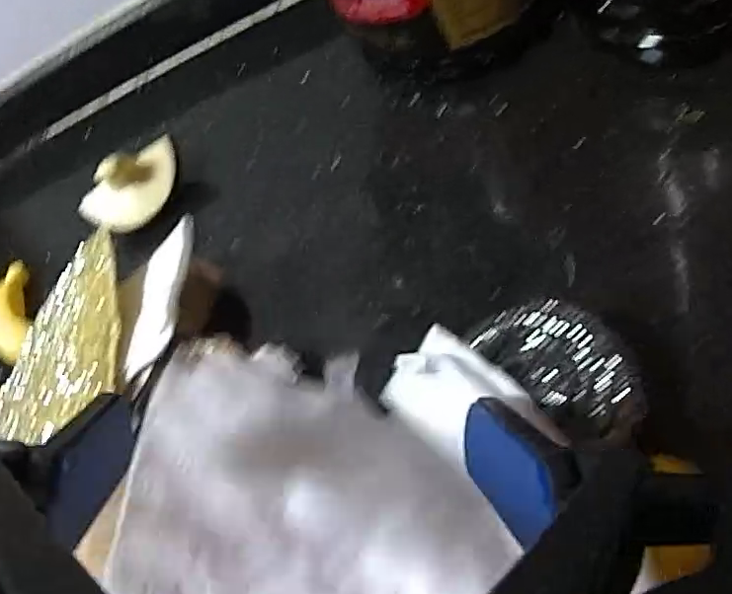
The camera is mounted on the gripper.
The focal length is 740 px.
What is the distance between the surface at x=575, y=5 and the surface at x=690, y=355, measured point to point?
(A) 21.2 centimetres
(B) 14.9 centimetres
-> (B)
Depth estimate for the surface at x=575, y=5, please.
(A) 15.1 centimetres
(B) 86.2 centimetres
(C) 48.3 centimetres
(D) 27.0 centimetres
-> (D)
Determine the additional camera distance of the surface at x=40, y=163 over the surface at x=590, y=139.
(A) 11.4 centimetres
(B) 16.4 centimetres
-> (B)
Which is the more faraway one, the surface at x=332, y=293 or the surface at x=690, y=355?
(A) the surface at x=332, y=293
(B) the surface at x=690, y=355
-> (A)
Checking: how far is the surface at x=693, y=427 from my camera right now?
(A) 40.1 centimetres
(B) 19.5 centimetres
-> (B)
